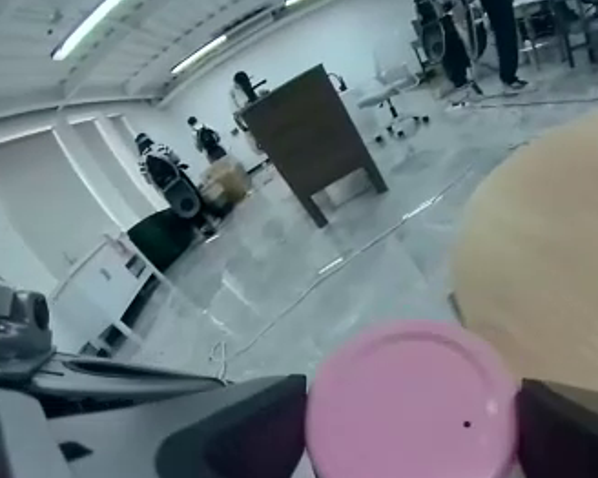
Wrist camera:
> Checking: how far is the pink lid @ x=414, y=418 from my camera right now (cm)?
Roughly 7.2 centimeters.
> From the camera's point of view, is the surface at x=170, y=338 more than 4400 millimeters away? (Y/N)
N.
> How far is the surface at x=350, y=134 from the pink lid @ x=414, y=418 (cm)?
Somewhere around 143.8 centimeters.
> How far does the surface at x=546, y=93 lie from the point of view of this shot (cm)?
Depth: 134.1 centimeters.
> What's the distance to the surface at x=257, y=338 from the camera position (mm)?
Maybe 1143 millimeters.
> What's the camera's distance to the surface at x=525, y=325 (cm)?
Close to 11.2 centimeters.
